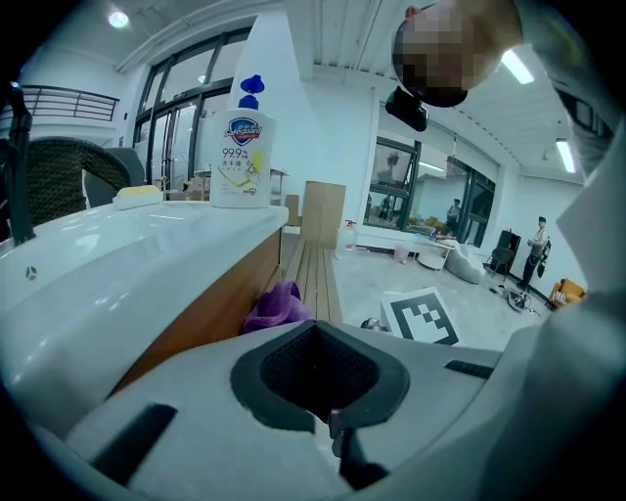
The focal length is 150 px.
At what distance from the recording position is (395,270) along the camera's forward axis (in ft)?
6.00

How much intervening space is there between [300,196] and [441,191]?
273.2 centimetres

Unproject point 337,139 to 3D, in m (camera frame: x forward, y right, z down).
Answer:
(1.891, 0.370, -1.609)

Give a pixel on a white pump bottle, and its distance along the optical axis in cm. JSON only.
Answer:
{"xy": [243, 148], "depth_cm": 16.4}

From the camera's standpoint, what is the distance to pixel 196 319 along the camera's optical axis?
2.54 inches

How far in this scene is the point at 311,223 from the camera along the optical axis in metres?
2.26

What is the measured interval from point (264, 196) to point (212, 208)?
0.08 meters

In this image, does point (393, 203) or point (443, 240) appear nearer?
point (443, 240)

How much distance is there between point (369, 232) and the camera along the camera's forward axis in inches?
92.39

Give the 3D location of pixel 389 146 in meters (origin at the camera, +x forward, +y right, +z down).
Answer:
(2.044, 1.296, -1.716)

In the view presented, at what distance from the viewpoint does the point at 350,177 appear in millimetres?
2077

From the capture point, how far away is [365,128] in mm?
1812

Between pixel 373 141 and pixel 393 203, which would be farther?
pixel 393 203

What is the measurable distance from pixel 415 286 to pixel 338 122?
246.5cm

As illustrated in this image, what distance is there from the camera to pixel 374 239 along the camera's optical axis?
92.40 inches

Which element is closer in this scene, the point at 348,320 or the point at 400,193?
the point at 348,320

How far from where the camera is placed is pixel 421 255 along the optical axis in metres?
2.19

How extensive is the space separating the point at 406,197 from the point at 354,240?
1.48m
